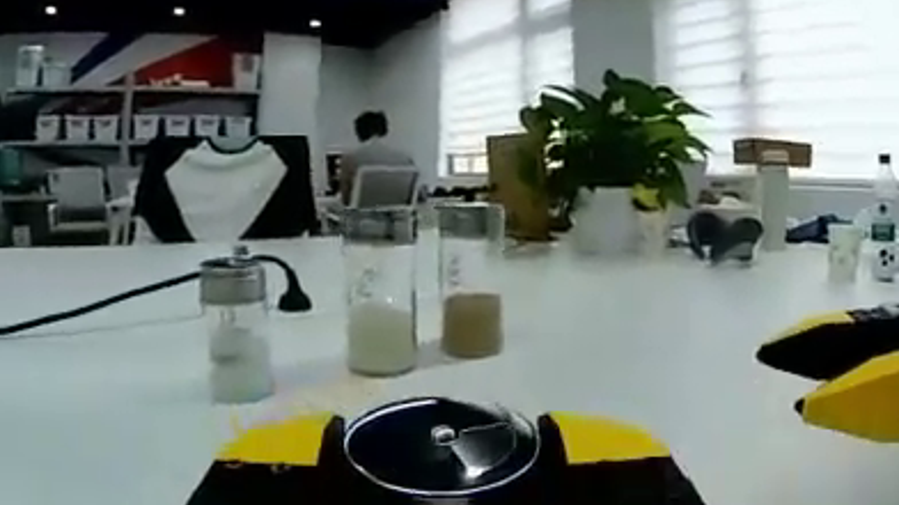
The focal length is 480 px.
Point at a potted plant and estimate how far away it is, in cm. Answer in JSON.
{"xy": [622, 138], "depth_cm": 84.8}
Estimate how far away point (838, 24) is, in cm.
158.4
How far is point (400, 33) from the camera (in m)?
5.13
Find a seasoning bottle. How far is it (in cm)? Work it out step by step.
Pixel: (377, 232)
Edge pixels: (347, 291), (413, 291)
Apparent size = 413 − 347 = 66 px
Physical size ≈ 4.8 cm
Depth = focal length × physical size ÷ apparent size = 480 × 4.8 ÷ 66 = 34.9 cm
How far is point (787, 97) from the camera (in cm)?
187.3
